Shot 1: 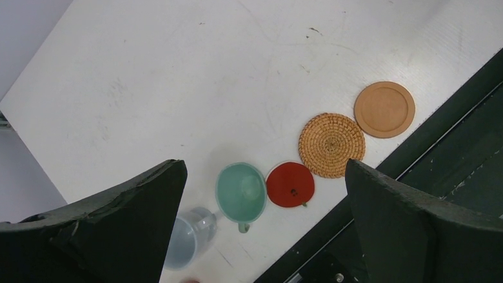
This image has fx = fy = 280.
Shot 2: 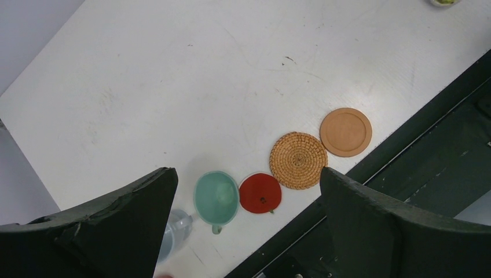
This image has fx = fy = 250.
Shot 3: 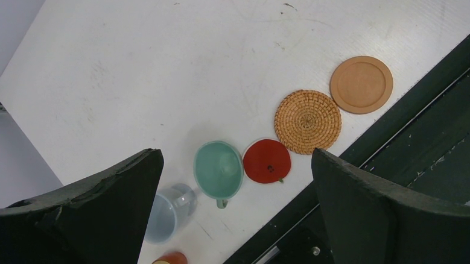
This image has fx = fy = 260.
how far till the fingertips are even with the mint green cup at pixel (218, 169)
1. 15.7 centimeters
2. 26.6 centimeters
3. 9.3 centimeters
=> 1
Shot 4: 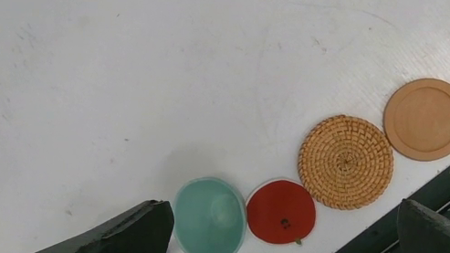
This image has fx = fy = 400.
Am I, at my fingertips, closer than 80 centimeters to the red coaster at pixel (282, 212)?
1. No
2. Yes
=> 2
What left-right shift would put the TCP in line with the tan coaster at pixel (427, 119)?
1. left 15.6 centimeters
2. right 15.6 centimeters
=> 2
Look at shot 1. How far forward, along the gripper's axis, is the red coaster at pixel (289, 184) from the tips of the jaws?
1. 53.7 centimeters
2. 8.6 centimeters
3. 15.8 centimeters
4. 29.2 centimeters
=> 3
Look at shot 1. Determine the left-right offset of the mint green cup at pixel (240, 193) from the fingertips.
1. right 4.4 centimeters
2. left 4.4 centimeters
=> 2
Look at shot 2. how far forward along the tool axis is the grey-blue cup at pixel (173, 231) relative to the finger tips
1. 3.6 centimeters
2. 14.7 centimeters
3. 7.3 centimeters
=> 3
